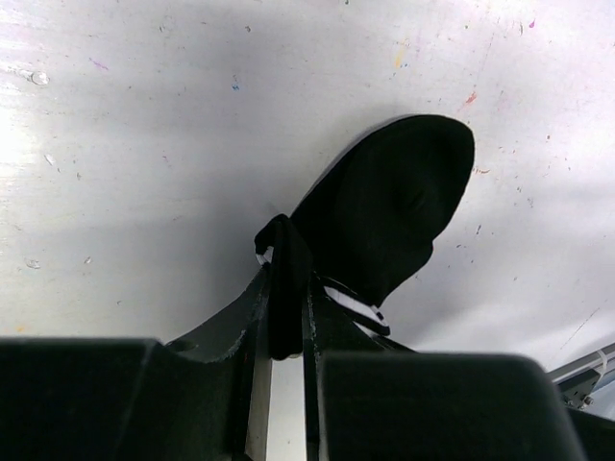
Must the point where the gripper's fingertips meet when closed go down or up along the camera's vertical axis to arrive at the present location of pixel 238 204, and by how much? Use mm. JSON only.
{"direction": "up", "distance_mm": 28}

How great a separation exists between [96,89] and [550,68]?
7.89 inches

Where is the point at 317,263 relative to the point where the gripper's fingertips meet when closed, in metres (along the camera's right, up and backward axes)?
(0.011, 0.004, -0.015)

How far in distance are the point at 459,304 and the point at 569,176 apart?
0.107 meters

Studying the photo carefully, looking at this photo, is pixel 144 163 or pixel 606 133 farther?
pixel 606 133

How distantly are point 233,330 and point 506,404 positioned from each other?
0.064 m

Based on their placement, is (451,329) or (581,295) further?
(581,295)

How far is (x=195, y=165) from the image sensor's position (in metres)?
0.125

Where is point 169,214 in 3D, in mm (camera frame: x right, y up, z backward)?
(-46, 6, -128)

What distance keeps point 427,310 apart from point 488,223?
0.206 ft

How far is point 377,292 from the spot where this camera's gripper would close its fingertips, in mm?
56

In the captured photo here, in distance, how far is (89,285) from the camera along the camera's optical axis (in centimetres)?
12.6

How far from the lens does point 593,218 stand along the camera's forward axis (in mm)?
277

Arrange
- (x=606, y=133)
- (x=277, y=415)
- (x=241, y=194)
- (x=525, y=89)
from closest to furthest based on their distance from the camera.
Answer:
(x=241, y=194), (x=525, y=89), (x=277, y=415), (x=606, y=133)

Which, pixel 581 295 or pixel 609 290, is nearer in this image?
pixel 581 295

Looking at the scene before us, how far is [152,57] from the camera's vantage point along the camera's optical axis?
0.346 feet

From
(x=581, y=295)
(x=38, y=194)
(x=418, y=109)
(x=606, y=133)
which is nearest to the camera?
(x=38, y=194)

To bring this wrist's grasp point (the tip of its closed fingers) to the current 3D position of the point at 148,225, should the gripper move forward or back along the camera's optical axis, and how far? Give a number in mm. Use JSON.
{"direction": "back", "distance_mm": 23}

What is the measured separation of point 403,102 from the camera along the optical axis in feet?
0.499

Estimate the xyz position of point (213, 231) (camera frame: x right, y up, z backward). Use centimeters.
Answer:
(-3.4, 0.0, -13.8)

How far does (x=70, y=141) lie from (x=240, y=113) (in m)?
0.051

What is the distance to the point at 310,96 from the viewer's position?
0.133 m

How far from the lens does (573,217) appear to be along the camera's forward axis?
262mm

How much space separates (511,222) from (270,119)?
0.172 metres

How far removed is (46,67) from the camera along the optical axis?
0.096 meters

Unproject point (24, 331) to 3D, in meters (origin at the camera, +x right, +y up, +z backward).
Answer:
(-0.092, -0.032, -0.122)

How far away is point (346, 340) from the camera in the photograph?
0.262 feet
